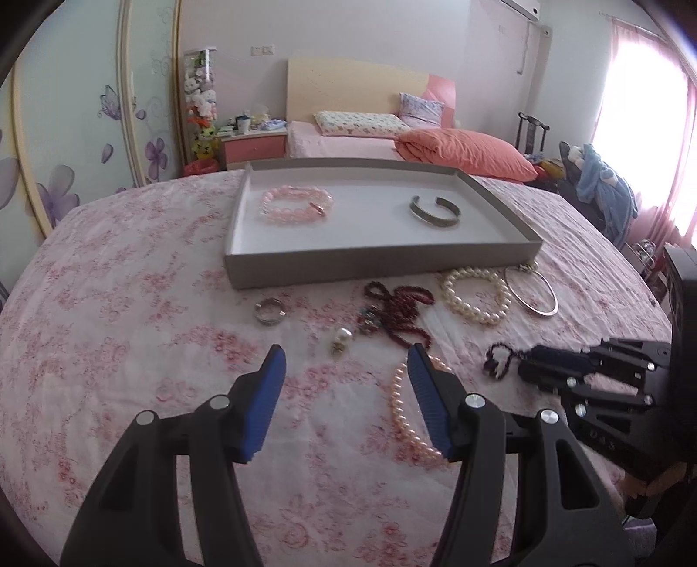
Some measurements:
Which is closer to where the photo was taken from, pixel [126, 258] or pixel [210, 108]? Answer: pixel [126, 258]
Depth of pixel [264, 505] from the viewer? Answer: ~9.6 centimeters
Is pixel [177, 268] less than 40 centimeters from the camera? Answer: yes
